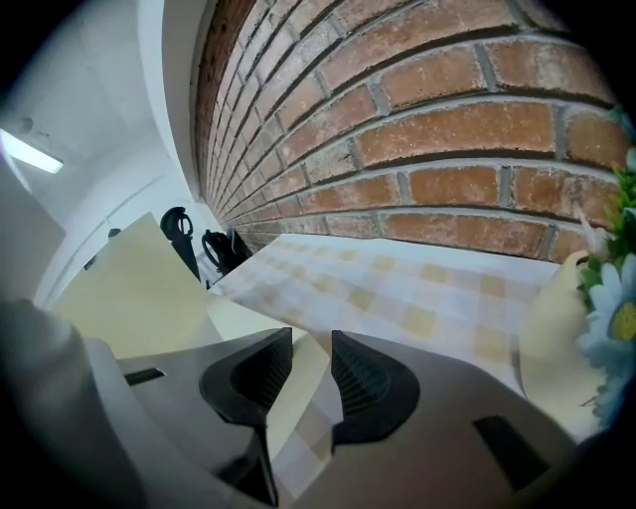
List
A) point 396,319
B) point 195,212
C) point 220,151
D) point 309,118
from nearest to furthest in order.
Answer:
point 396,319
point 309,118
point 220,151
point 195,212

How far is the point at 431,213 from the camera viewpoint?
167 mm

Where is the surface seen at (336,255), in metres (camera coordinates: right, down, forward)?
(0.039, 0.000, 0.288)

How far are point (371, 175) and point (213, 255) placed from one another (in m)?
1.59

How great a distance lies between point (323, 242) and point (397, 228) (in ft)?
0.57

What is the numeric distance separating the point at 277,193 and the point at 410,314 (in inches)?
16.39

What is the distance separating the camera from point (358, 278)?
0.709 feet

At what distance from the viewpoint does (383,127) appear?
5.62 inches

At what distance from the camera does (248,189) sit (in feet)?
1.73

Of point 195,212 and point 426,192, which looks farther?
point 195,212

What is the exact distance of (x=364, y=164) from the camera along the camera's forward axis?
0.19 m

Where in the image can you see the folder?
(130,289)

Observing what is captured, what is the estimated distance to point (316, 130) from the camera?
0.20 meters

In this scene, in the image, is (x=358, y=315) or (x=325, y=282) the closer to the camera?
(x=358, y=315)

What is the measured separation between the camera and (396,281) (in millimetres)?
182

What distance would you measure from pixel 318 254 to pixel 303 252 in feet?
0.18

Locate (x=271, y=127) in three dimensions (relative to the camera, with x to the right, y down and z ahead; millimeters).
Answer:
(-95, -274, 257)

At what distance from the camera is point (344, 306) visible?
0.618ft
